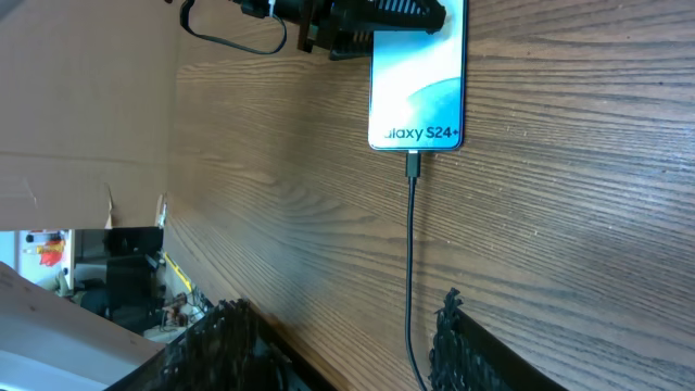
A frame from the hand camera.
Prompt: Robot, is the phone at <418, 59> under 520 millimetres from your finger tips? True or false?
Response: True.

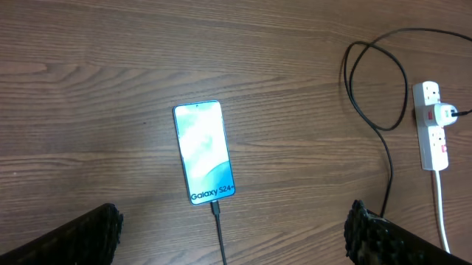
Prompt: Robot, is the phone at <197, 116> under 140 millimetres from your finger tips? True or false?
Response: False.

